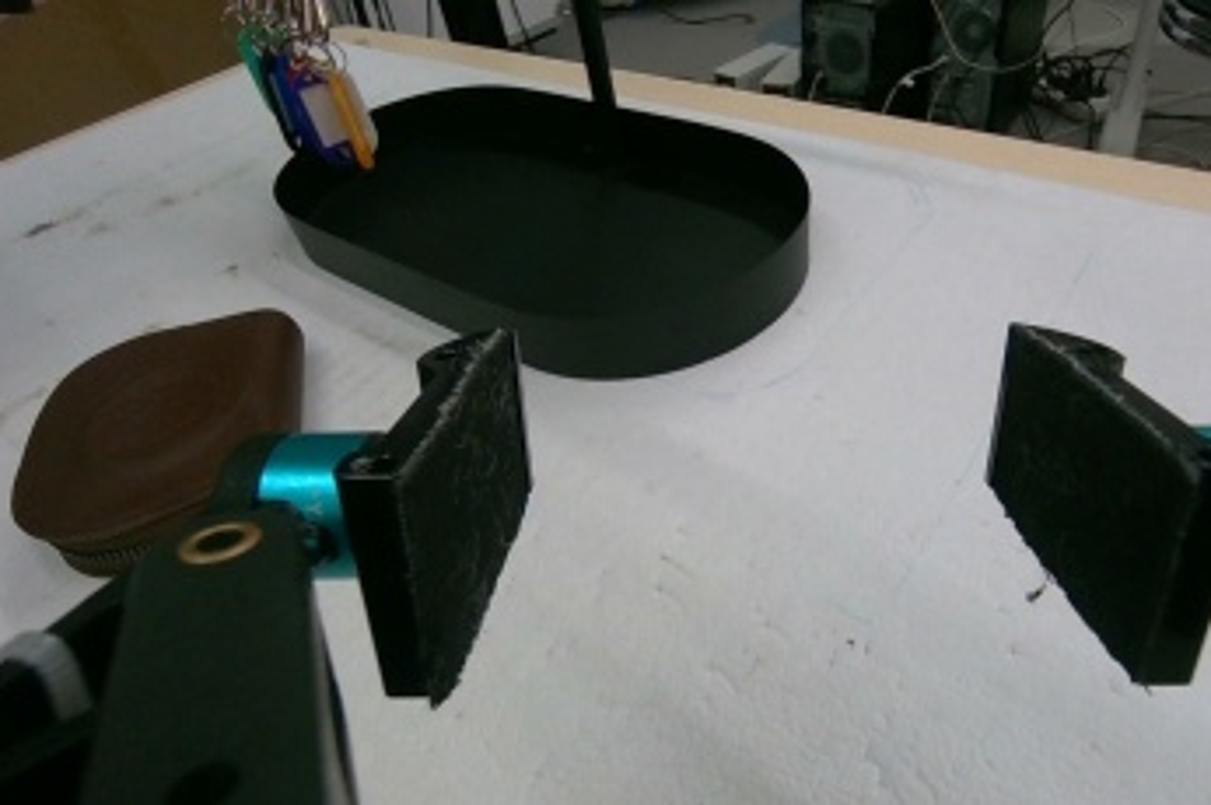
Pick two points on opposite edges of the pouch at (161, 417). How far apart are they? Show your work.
Real span ~ 11.5 cm
Edge pixels: (22, 531), (285, 316)
Span in pixels = sqrt((285 - 22)**2 + (531 - 316)**2) = 340 px
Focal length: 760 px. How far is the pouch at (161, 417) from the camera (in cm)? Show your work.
Distance = focal length * real span / span in pixels = 760 * 11.5 / 340 = 25.7 cm
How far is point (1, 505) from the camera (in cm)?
28.3
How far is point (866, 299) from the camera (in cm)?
31.1
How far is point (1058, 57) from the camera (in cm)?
178.9
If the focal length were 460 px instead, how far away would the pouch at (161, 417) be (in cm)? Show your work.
Distance = focal length * real span / span in pixels = 460 * 11.5 / 340 = 15.6 cm
